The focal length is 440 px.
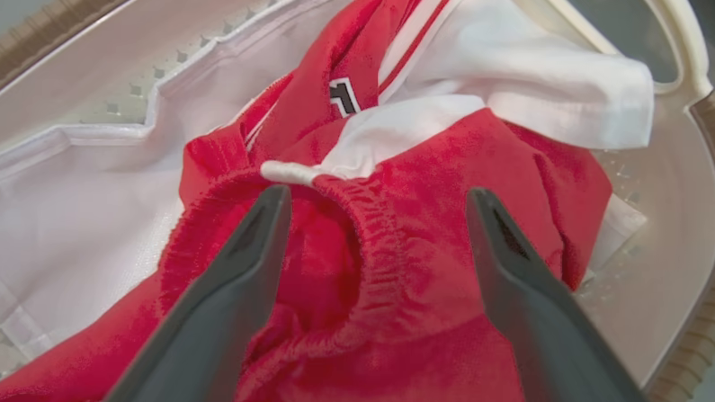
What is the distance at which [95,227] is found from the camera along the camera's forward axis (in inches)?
8.40

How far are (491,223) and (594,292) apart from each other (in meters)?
0.121

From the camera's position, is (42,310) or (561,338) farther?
(42,310)

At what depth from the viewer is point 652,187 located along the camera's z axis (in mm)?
187

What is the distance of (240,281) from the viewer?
3.30 inches

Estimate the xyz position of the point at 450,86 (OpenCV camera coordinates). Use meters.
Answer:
(0.040, -0.049, 0.186)

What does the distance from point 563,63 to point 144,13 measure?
177 millimetres

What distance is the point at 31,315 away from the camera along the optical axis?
7.76 inches

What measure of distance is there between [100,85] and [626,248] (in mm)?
244

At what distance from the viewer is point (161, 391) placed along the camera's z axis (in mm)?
63

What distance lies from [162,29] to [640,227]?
0.766 ft

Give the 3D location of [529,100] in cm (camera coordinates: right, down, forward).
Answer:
(7.0, -4.1, 17.5)

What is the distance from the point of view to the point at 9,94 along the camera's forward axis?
0.169 metres

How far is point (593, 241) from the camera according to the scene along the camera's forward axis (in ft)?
0.568

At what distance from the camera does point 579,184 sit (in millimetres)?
172

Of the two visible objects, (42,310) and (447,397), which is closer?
(447,397)

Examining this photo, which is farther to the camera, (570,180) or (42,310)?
(42,310)
